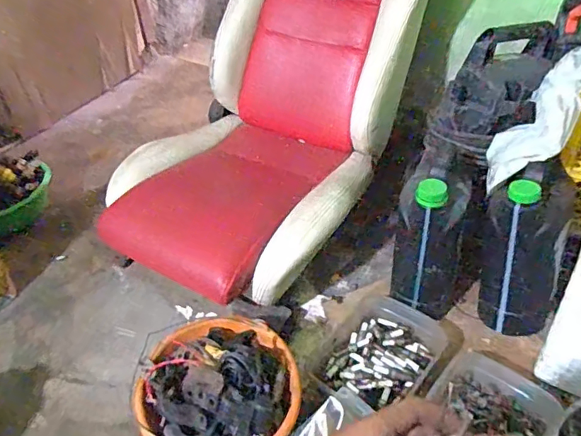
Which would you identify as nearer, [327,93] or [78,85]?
[327,93]

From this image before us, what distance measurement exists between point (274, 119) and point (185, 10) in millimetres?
1131

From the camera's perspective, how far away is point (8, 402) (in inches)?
35.05

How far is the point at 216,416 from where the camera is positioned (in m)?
0.681

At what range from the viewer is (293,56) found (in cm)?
116.0

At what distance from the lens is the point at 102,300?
109.1cm

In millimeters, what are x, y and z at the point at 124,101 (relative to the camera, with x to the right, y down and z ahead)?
(-607, -426, 1755)

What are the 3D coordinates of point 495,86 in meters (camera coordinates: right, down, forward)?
(0.374, -0.241, 0.923)

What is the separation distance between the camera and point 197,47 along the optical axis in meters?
2.203

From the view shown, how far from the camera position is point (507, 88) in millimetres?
919

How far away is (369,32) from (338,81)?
4.90 inches

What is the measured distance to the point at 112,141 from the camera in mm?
1603

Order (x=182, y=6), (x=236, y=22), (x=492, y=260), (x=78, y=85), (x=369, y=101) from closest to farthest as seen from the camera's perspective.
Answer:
(x=492, y=260) → (x=369, y=101) → (x=236, y=22) → (x=78, y=85) → (x=182, y=6)

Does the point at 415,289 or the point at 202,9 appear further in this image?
the point at 202,9

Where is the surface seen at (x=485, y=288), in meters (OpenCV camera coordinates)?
(0.349, 0.126, 0.919)

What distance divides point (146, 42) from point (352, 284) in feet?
4.343

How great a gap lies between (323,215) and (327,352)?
0.817 feet

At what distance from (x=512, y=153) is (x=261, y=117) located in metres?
0.615

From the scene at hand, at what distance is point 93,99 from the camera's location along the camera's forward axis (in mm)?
1732

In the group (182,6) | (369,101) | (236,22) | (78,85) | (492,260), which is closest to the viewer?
(492,260)

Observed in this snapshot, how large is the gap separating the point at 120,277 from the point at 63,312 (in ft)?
0.469

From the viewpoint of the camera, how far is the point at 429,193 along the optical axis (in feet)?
2.660

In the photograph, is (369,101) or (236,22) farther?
(236,22)
